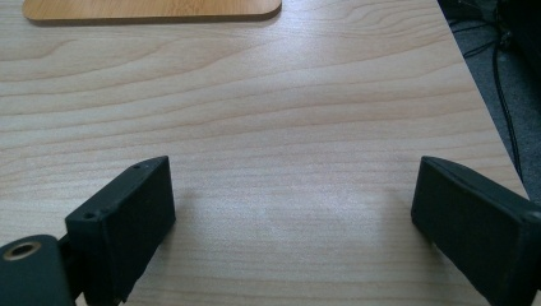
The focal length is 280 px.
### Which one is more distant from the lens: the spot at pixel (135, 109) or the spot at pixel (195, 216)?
the spot at pixel (135, 109)

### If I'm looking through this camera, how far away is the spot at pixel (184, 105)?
around 12.2 centimetres

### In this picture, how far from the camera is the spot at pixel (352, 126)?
around 11.6 centimetres

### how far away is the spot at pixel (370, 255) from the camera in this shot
around 9.3 centimetres

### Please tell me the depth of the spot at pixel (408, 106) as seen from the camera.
around 12.1 centimetres

